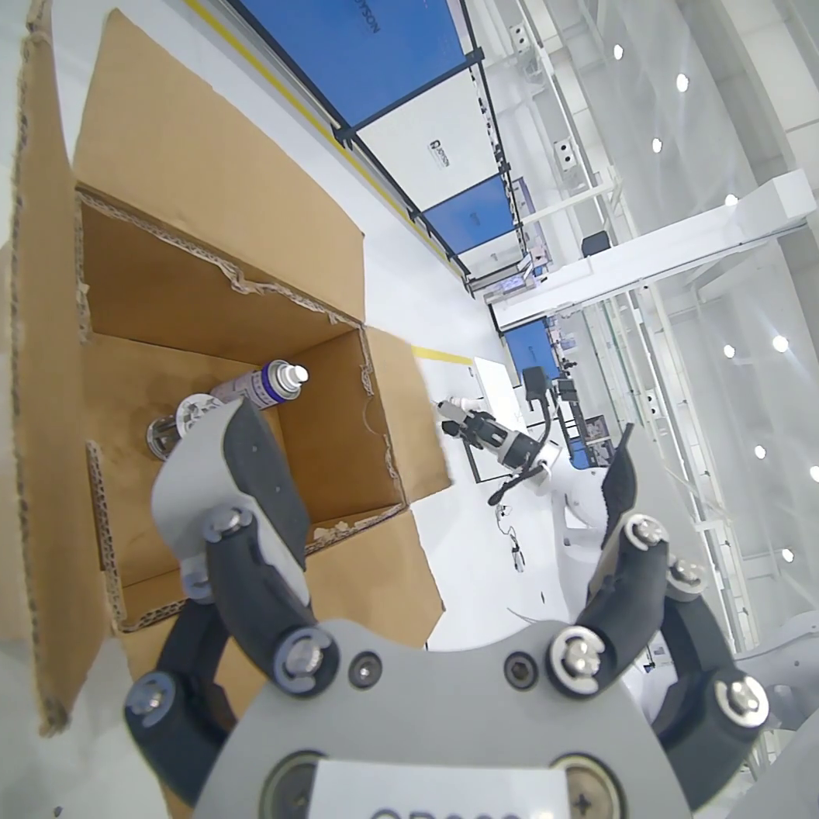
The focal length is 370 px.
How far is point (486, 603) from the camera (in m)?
2.85
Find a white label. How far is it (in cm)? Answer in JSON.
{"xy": [347, 789], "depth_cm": 4.6}
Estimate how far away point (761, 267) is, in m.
4.93
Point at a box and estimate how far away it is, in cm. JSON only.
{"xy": [185, 257], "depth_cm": 25.4}
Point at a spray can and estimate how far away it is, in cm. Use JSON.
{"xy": [278, 382], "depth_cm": 37.0}
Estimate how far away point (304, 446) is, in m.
0.48
